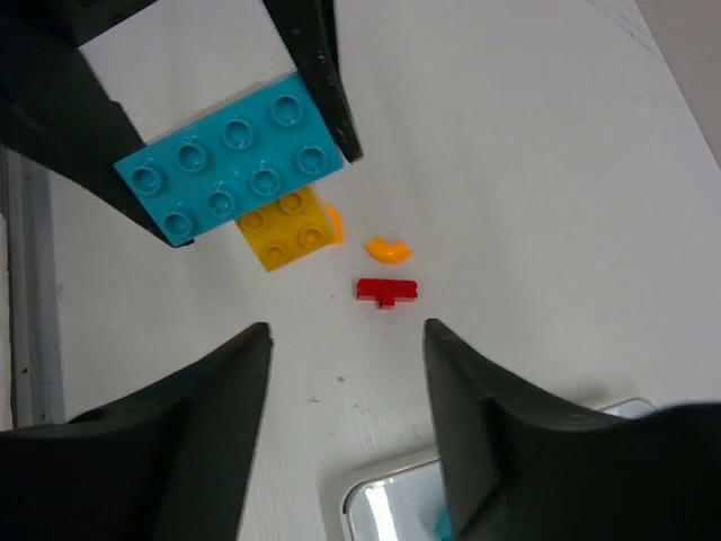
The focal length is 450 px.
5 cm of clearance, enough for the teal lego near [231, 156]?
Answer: Yes.
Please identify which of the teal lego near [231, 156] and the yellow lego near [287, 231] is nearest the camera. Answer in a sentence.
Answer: Of the two, the teal lego near [231, 156] and the yellow lego near [287, 231], the one nearest the camera is the teal lego.
